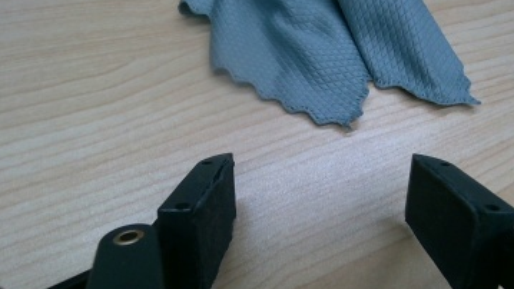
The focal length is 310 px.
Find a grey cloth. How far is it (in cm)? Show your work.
Location: (308, 40)
Edges: (211, 56), (456, 56)
Size in the image = 456 - 211 = 245 px
Real size ~ 11.6 cm
Distance from the camera = focal length * real size / size in the image = 310 * 11.6 / 245 = 14.7 cm
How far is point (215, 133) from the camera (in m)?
0.12
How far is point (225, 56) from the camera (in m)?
0.14
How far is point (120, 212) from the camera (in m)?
0.11
